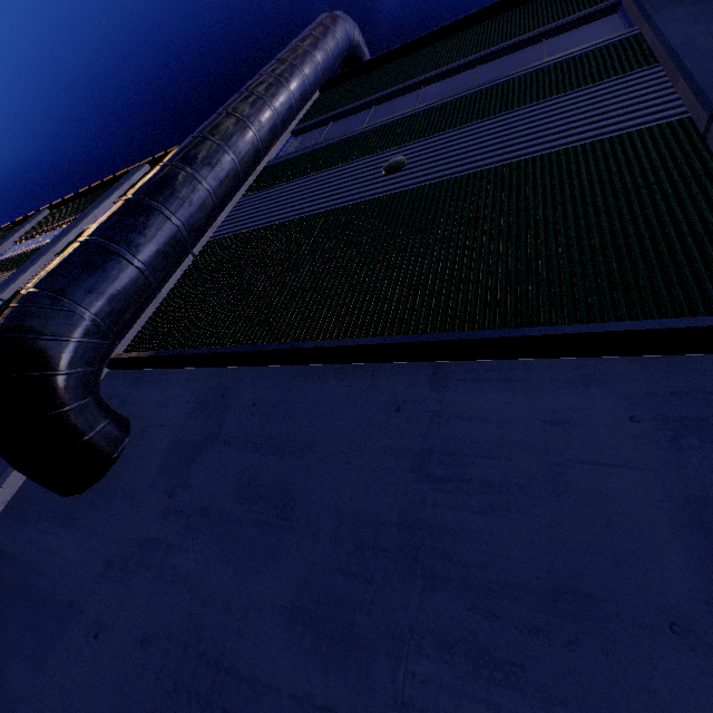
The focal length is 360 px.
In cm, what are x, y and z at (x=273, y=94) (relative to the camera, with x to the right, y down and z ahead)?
(-150, -474, 645)

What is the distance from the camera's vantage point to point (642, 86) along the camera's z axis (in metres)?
4.27

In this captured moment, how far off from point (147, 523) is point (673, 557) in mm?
3696

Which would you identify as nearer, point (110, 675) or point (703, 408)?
point (703, 408)

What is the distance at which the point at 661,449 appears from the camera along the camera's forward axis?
79.0 inches

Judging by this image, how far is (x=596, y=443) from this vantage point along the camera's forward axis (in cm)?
215

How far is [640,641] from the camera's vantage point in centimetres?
161

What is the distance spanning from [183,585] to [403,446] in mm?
1937

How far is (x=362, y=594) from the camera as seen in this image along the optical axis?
2.15 metres

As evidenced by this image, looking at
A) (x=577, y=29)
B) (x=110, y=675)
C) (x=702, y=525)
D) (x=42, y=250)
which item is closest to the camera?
(x=702, y=525)

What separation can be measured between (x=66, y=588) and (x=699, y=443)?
475 cm

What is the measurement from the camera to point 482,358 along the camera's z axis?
2814mm

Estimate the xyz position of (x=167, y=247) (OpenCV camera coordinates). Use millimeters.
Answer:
(-2361, -1358, 4457)

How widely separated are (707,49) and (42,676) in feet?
27.6

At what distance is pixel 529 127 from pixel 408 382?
13.5 feet

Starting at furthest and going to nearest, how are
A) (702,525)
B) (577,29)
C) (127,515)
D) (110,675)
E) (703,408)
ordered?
(577,29), (127,515), (110,675), (703,408), (702,525)

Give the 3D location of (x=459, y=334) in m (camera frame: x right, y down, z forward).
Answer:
(0.79, -0.17, 2.73)

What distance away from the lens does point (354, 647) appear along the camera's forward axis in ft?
6.57

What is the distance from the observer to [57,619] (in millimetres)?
2896

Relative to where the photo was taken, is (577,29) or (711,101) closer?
(711,101)

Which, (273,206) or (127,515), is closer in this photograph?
(127,515)

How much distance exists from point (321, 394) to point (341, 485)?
89 cm

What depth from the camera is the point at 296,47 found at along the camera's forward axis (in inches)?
294
